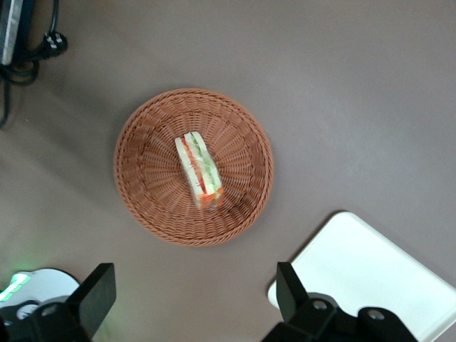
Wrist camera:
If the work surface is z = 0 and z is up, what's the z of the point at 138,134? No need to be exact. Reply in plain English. It's 3 cm up.
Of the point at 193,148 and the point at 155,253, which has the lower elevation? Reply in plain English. The point at 155,253 is lower.
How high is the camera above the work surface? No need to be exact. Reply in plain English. The camera is at 55 cm.
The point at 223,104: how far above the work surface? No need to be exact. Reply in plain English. It's 5 cm up.
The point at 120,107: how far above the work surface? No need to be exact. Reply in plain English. Its height is 0 cm.
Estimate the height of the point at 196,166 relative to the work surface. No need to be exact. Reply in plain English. Its height is 9 cm.
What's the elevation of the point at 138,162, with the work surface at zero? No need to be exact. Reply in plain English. Its height is 2 cm.
